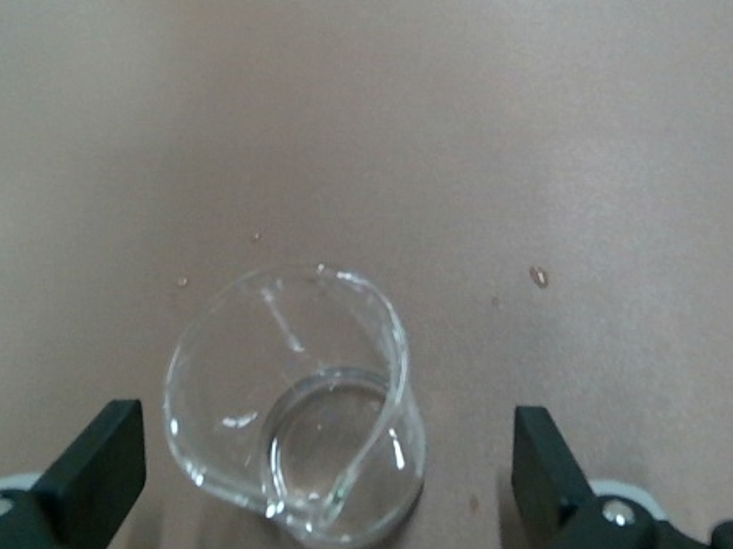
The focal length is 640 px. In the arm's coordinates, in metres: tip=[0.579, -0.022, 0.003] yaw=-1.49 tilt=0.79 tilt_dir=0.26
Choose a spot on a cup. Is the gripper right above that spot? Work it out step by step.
Cup: pixel (294, 407)
Where the gripper would land: (342, 429)
Gap right in the image: about -0.013 m
Gap up in the image: about 0.007 m
Image right, in the arm's axes = (cos(yaw), sin(yaw)) = (cos(-1.49), sin(-1.49)) = (0.081, -0.997)
Image up, in the arm's axes = (-sin(yaw), cos(yaw)) = (0.997, 0.081)
Move = gap right * image right + gap up * image up = -0.013 * (0.081, -0.997) + 0.007 * (0.997, 0.081) = (0.006, 0.014) m
Goal = tip + move = (0.579, -0.022) + (0.006, 0.014) = (0.585, -0.008) m
Distance to move = sqrt(0.006^2 + 0.014^2) = 0.015 m
Lined up (within 0.02 m)? 0.015 < 0.02, so yes
